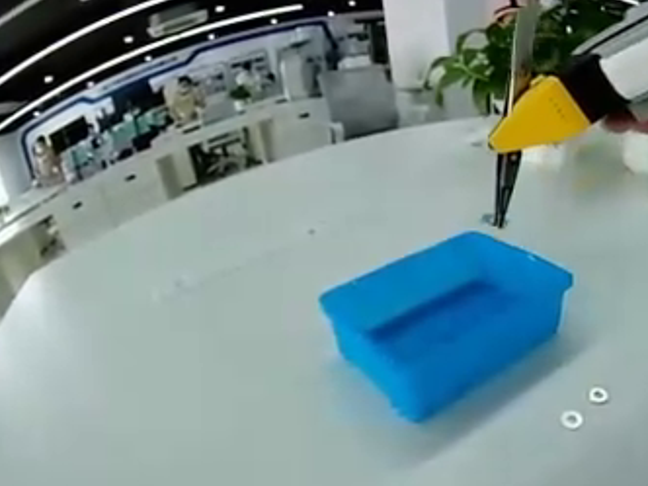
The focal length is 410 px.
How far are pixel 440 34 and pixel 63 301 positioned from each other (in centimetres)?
286.1

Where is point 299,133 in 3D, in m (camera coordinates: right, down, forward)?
(-0.180, -0.725, 2.666)

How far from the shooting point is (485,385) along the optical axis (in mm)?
268

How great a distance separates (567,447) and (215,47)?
5.888 metres

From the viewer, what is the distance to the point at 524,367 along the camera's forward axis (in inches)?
10.71

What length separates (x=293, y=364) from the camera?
0.343m

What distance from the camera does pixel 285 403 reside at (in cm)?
30.2

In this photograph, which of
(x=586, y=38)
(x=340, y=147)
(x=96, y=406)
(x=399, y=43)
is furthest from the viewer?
(x=399, y=43)

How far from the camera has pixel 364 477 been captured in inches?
8.85

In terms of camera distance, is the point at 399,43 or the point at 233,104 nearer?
the point at 399,43

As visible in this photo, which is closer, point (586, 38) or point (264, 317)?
point (264, 317)

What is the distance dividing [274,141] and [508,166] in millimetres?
2669

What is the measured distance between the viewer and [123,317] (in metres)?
0.517

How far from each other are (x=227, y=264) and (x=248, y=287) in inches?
3.79

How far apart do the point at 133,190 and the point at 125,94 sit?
3080 millimetres

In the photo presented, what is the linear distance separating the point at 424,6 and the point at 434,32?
0.787 ft

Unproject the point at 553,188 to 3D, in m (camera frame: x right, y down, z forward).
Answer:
(0.357, -0.104, 0.587)

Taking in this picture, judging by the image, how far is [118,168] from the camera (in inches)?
90.28

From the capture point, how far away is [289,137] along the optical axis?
2.695 meters

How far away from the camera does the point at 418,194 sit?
65.0 cm

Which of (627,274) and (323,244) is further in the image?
(323,244)

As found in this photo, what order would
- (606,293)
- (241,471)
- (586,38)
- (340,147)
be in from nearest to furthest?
1. (241,471)
2. (606,293)
3. (586,38)
4. (340,147)

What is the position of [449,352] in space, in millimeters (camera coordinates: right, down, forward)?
(78, 67, 241)
